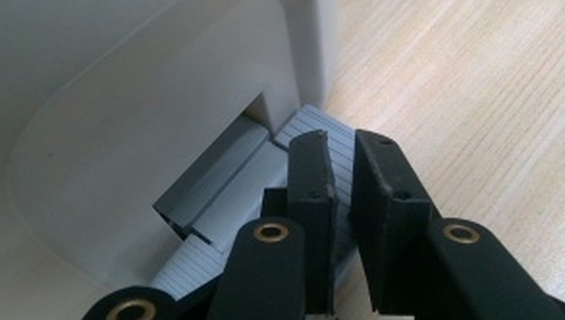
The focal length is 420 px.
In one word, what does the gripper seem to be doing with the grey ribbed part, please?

Pressing

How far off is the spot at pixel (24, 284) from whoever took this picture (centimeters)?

around 6.7 cm

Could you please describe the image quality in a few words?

Slightly soft and low resolution

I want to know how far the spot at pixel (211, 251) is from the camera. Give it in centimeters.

around 9.1 cm

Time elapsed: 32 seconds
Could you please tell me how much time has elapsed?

The time elapsed is 32 seconds.

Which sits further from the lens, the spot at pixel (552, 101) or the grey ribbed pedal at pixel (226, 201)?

the spot at pixel (552, 101)

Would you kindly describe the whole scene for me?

A black two-fingered gripper is reaching toward a grey ribbed part at the base of a smooth, pale object. The part sits by a rectangular opening in that object. Beneath them is a light surface with a wood-grain pattern.

